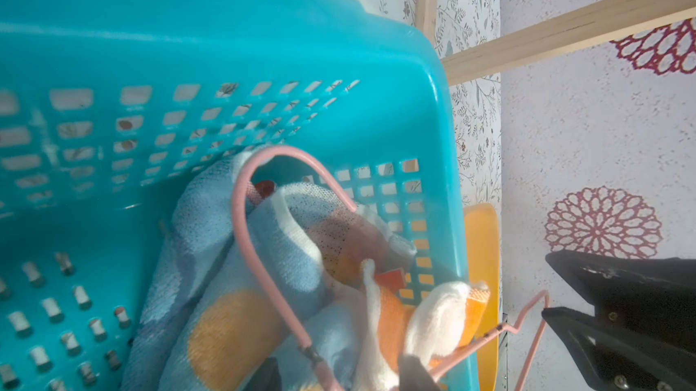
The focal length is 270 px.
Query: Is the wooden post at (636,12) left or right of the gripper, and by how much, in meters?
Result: right by 0.206 meters
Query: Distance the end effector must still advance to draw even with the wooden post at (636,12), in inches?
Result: 6.7 inches
